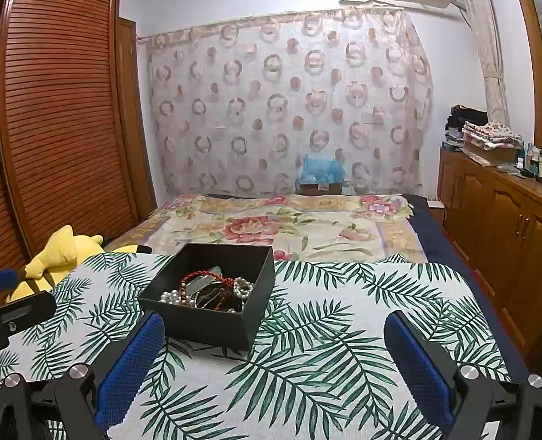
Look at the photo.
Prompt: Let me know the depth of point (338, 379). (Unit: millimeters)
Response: 218

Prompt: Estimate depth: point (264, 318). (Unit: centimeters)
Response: 30.8

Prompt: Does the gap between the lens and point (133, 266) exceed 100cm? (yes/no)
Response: no

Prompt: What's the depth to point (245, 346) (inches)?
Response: 10.2

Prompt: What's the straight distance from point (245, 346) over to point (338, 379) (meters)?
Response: 0.100

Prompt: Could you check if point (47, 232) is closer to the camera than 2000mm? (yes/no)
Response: yes

